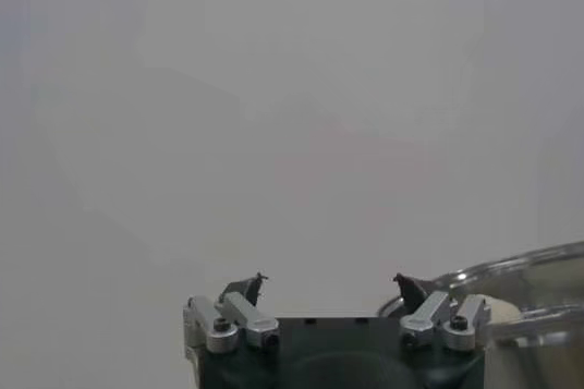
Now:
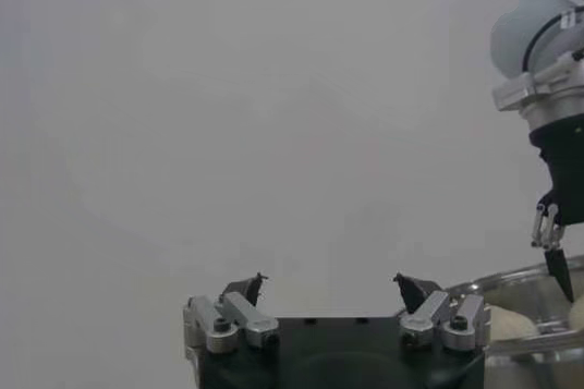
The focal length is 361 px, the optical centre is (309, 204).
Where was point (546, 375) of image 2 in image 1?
[530, 359]
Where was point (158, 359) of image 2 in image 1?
[146, 352]
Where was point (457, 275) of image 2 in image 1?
[445, 266]
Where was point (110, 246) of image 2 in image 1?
[96, 239]
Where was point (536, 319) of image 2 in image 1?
[523, 307]
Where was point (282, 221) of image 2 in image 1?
[271, 213]
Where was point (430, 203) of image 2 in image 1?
[419, 194]
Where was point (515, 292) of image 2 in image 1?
[503, 281]
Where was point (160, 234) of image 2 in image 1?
[147, 227]
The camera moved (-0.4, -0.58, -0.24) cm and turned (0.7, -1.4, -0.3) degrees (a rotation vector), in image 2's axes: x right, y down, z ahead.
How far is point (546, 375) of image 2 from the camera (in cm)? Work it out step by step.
Match in image 1: (530, 359)
Lens distortion: small
Without the rotation = (530, 359) rotated by (-0.7, 1.4, 0.3) degrees = (543, 368)
Shift in y = 368 - 375 = -7 px, too small to triangulate
Depth: about 22.7 cm
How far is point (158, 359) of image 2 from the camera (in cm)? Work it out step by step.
Match in image 1: (146, 352)
Lens distortion: small
Without the rotation = (146, 352) rotated by (-0.7, 1.4, 0.3) degrees = (155, 355)
Shift in y = 355 - 359 = -4 px, too small to triangulate
Depth: about 52.0 cm
